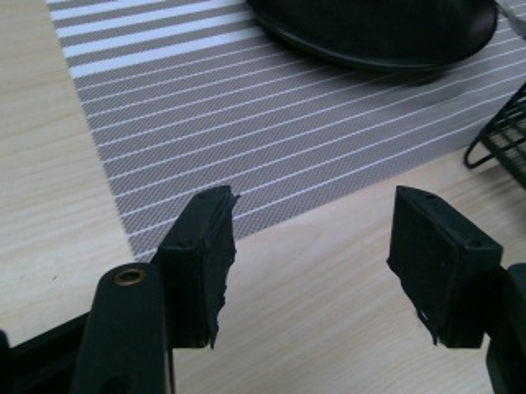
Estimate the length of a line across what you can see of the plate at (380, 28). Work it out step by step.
Real size ≈ 15.8 cm
Edges: (278, 36), (492, 36)
Size in the image = 492 − 278 = 214 px
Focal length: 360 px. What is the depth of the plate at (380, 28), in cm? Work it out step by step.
Distance = focal length × real size ÷ size in the image = 360 × 15.8 ÷ 214 = 26.6 cm
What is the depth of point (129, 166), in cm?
20.4
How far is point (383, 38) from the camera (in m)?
0.276
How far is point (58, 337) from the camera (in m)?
0.065
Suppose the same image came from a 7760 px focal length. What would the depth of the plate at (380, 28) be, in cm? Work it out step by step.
Distance = focal length × real size ÷ size in the image = 7760 × 15.8 ÷ 214 = 572.9 cm
